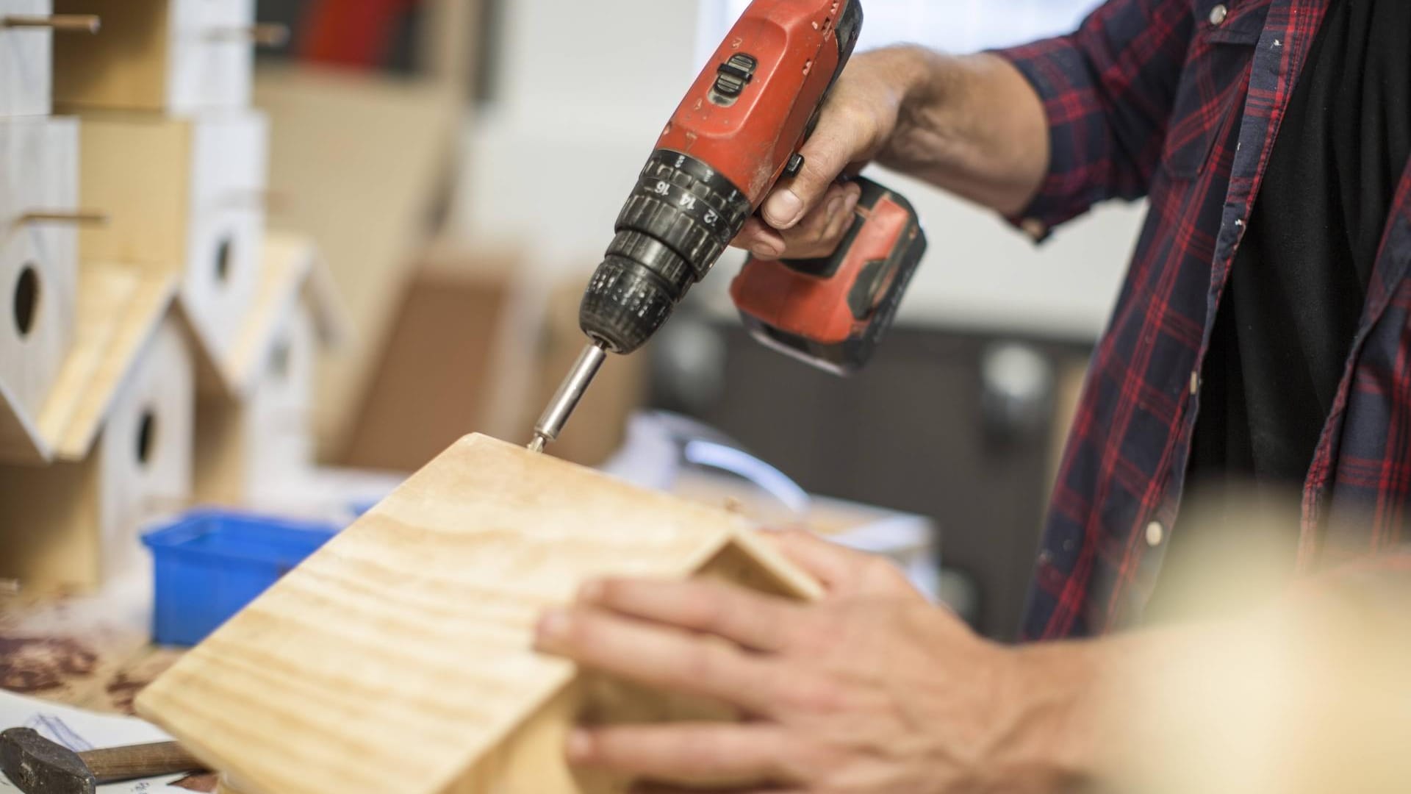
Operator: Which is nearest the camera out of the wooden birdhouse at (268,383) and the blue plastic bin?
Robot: blue plastic bin
